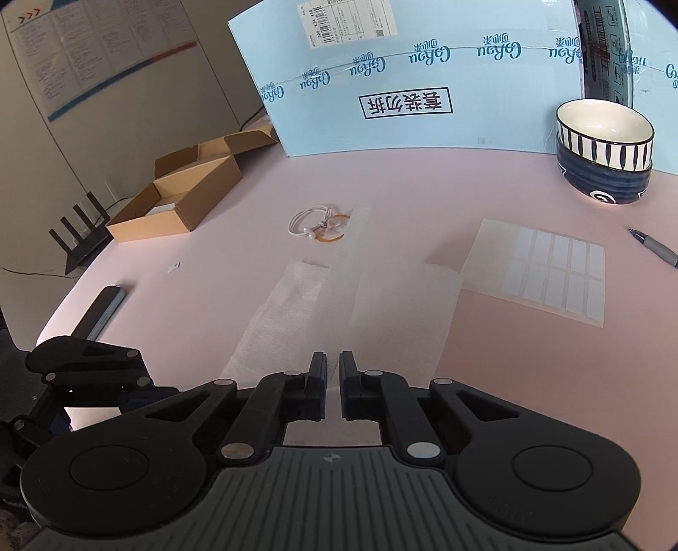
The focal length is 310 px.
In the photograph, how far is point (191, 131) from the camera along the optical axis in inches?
68.71

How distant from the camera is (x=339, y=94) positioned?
39.9cm

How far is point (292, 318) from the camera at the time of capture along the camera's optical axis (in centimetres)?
25.5

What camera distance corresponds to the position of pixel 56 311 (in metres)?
0.47

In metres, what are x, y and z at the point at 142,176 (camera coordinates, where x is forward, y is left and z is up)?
(1.514, 1.071, 0.616)

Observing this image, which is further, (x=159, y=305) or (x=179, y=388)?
(x=159, y=305)

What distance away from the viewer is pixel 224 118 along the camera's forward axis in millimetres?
1949

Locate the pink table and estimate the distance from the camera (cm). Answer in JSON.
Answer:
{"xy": [509, 373], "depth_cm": 16.2}

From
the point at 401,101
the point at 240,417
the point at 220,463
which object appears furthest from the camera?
the point at 401,101

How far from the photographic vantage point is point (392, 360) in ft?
0.65

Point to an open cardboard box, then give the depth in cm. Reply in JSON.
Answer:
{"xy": [182, 199], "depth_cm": 43.0}

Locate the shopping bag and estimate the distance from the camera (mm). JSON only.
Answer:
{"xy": [382, 305], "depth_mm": 234}

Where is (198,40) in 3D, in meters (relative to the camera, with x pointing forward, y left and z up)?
(1.570, 0.902, 1.688)

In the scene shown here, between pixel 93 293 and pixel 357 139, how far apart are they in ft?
1.69

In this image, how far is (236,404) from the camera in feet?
0.29

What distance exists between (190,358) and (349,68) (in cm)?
40.3

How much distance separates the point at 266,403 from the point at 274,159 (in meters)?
0.56

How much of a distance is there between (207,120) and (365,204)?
6.541 feet

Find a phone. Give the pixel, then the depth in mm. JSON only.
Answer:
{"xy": [104, 310], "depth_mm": 362}

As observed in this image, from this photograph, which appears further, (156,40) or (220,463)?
(156,40)

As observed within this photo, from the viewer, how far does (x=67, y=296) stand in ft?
1.62
